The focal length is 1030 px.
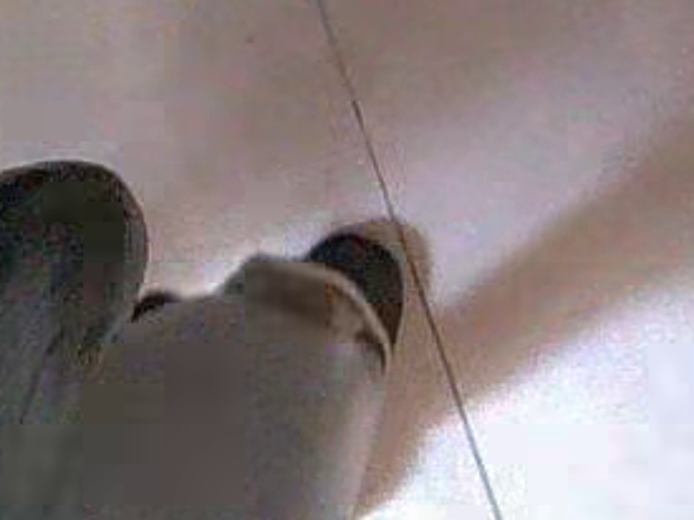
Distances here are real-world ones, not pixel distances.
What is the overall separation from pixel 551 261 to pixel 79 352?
52.5cm

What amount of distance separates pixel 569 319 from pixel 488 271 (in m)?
0.055

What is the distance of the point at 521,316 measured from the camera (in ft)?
1.991

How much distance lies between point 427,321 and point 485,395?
0.055 m

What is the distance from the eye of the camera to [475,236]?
602 mm

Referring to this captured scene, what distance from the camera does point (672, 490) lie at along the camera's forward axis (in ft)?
1.995

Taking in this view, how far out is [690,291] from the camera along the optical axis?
58.9 centimetres

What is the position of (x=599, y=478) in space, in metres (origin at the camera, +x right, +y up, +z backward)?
(0.149, -0.127, -0.612)

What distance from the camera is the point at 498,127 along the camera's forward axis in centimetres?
58.7

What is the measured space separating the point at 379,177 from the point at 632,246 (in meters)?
0.153

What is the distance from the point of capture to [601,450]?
2.000 feet

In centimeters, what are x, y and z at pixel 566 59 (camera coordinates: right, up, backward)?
(12.7, 11.6, -57.6)

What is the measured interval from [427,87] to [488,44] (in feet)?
0.141

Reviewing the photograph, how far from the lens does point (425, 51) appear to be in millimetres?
584

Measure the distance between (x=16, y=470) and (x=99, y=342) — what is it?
0.071ft

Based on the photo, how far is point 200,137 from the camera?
2.001 ft

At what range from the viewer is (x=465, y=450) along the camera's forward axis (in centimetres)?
62.0

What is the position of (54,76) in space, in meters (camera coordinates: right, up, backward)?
(-0.173, 0.109, -0.608)
